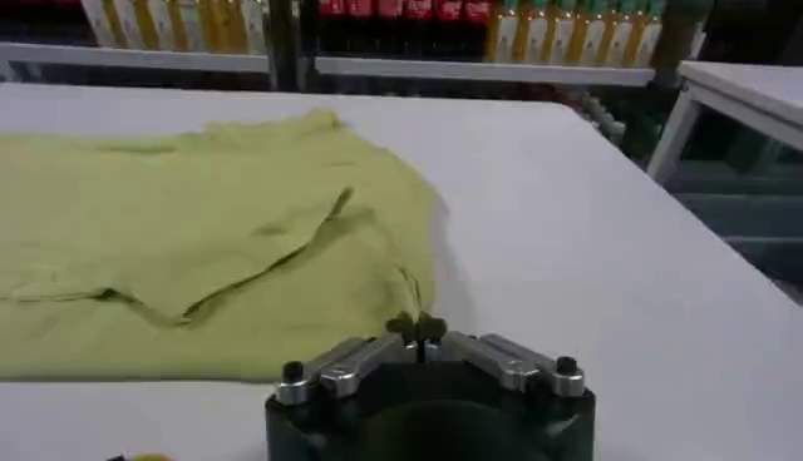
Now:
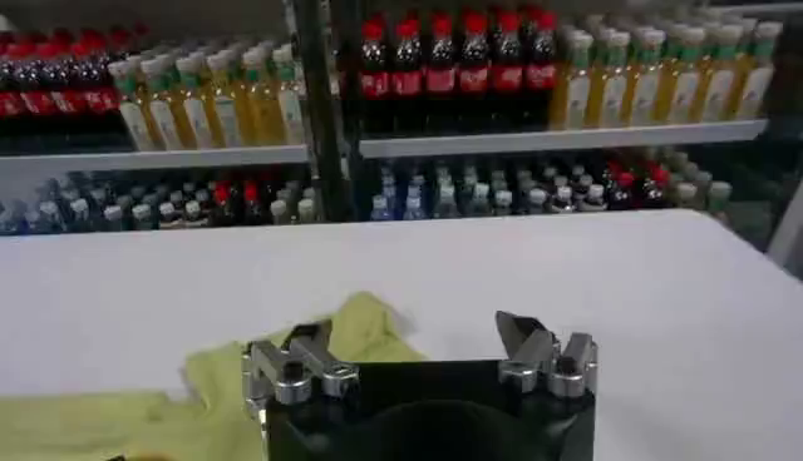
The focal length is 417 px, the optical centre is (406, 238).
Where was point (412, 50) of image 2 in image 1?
out of view
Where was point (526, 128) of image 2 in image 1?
[462, 58]
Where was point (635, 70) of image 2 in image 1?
[555, 15]
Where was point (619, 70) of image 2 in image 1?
[542, 13]
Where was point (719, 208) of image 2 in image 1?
[616, 144]
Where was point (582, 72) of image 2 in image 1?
[512, 11]
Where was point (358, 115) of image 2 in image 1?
[314, 34]
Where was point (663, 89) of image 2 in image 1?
[576, 34]
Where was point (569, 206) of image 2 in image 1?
hidden
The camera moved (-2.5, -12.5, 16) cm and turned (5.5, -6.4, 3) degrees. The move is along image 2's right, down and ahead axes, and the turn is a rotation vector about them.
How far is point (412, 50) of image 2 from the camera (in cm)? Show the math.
Match in image 1: out of view, so can't triangulate
Depth by eye ~ 87.2 cm
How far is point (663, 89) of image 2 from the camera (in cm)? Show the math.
Match in image 1: (576, 34)
Lens distortion: small
With the camera's turn undone = (576, 34) rotated by (-5.5, 6.4, -3) degrees = (614, 63)
Parallax in x = 614 - 663 = -49 px
Pixels from centre = 614 - 406 = 208 px
Depth = (focal length * move right - pixels from centre * move ahead) / parallax = (417 * (-2.5) - 208 * 16) / (-49) = (-1042.5 - 3328) / (-49) = -4370.5 / (-49) = 89.2 cm
